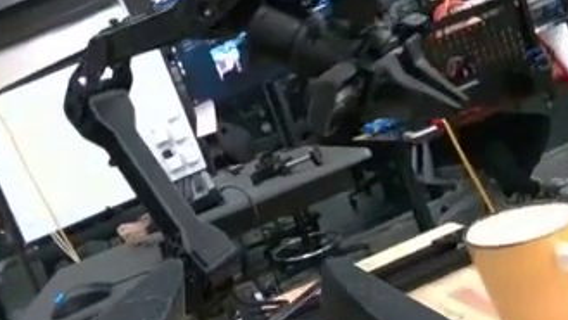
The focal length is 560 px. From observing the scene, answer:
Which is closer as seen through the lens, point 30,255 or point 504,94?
point 504,94

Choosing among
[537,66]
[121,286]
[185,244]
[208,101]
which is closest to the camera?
[185,244]

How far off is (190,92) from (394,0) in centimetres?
86.3

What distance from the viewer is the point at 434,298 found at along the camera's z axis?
70.4cm

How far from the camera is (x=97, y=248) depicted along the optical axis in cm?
288.2

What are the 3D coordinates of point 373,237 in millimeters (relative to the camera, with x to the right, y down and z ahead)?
(524, 470, 3429)

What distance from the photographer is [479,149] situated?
111.92 inches

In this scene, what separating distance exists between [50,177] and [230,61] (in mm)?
1961

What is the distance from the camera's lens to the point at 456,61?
2.396m

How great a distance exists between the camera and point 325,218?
355.6cm

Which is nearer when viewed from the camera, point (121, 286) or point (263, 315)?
point (263, 315)

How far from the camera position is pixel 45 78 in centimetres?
280.0

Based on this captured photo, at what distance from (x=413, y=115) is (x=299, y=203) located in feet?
1.717

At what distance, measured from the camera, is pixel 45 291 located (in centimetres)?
116.3

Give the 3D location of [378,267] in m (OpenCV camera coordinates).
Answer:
(0.132, 0.154, 0.816)

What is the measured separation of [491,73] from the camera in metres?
2.412

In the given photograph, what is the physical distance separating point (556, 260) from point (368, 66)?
8.55 inches

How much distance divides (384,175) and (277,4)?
293.8cm

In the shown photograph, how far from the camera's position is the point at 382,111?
50.6 centimetres

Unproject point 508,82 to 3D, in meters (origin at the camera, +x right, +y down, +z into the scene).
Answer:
(0.903, -0.314, 2.433)

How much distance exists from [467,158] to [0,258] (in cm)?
262.1

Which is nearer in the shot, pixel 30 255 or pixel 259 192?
pixel 259 192

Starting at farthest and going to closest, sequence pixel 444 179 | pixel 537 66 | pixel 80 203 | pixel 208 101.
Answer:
pixel 444 179 → pixel 80 203 → pixel 537 66 → pixel 208 101
